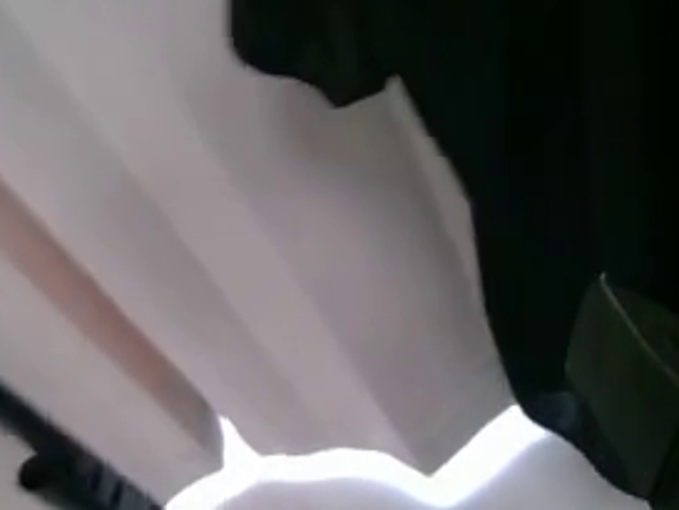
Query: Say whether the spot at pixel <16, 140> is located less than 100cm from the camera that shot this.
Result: yes
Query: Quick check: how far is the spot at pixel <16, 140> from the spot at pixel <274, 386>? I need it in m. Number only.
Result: 0.48
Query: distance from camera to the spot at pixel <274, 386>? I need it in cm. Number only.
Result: 104
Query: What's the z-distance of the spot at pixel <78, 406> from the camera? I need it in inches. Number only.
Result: 39
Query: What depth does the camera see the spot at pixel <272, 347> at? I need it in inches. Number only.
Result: 38
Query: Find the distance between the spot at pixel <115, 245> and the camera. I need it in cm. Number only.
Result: 80
